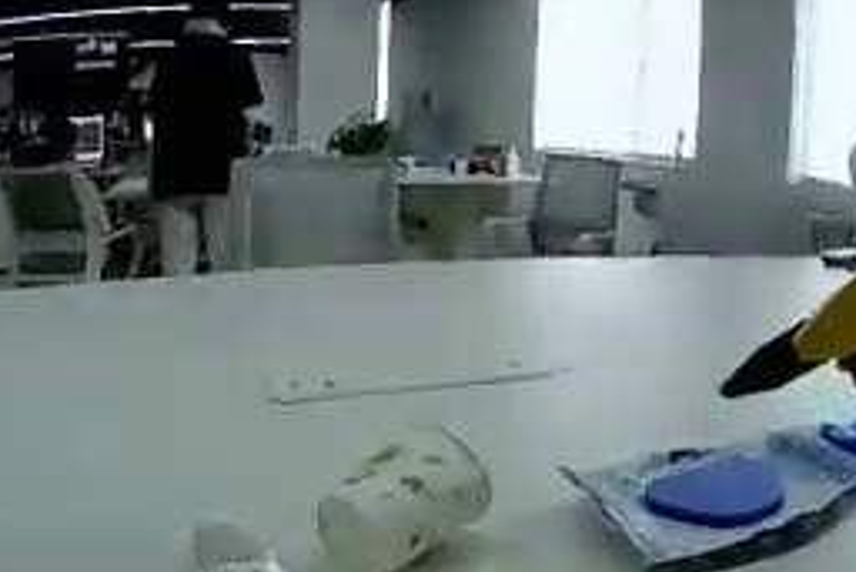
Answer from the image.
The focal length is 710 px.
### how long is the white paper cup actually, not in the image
Estimated 9.8 centimeters.

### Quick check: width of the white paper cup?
Approximately 5.7 centimeters.

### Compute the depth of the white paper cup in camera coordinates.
Somewhere near 37.1 centimeters.

